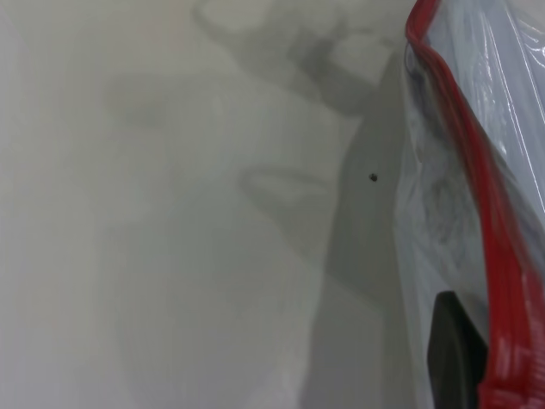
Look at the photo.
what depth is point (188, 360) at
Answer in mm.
252
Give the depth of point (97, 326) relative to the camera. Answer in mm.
257
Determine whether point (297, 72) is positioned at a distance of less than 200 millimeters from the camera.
no
